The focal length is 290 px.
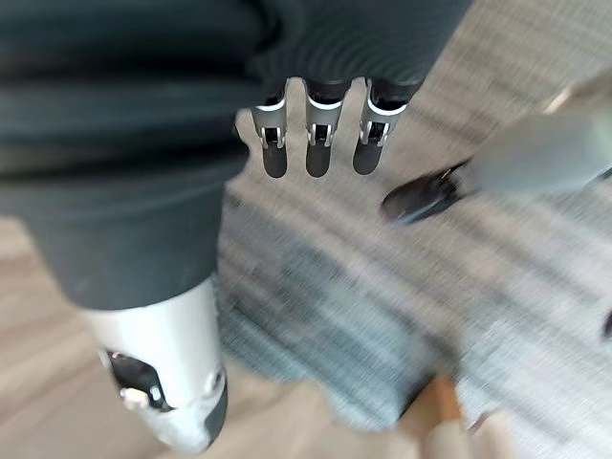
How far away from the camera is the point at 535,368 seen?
1.591 feet

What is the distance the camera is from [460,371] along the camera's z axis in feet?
1.706

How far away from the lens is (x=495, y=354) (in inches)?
19.73

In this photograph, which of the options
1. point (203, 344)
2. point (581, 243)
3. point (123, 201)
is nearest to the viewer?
point (123, 201)

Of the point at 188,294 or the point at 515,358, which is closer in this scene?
the point at 188,294

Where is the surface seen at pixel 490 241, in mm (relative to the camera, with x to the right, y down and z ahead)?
(325, 2, 488)

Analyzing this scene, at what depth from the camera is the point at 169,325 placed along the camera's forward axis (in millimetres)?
66

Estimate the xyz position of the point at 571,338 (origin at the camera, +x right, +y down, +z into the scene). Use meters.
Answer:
(0.449, 0.163, 0.465)

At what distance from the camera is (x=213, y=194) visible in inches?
2.52

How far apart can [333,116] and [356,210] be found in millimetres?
408

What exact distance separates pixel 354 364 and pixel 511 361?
0.270 metres

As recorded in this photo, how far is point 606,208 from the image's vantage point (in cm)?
43.8

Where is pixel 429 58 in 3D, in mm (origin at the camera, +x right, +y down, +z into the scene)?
(31, -42, 67)

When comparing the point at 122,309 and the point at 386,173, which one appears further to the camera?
the point at 386,173

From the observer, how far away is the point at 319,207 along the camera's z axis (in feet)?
1.811

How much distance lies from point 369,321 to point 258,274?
242mm

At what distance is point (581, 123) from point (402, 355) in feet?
1.442

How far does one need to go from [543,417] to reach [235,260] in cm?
62.9

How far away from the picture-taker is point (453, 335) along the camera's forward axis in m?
0.518

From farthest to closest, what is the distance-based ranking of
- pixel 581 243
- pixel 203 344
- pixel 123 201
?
pixel 581 243
pixel 203 344
pixel 123 201

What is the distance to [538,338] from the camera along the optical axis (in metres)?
0.481

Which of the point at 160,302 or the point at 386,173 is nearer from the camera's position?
the point at 160,302

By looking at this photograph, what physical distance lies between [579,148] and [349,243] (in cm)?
34.2
